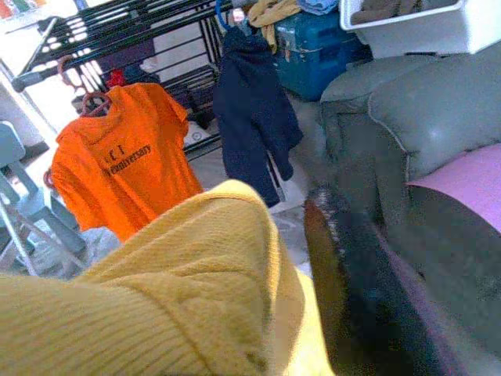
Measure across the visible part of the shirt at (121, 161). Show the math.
Physical size ~ 40.1 cm
Edges: (63, 199), (186, 121)
Size in pixels = sqrt((186 - 63)**2 + (199 - 121)**2) = 146 px
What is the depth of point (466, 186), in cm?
55.8
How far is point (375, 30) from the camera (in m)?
0.855
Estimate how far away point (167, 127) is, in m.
0.875
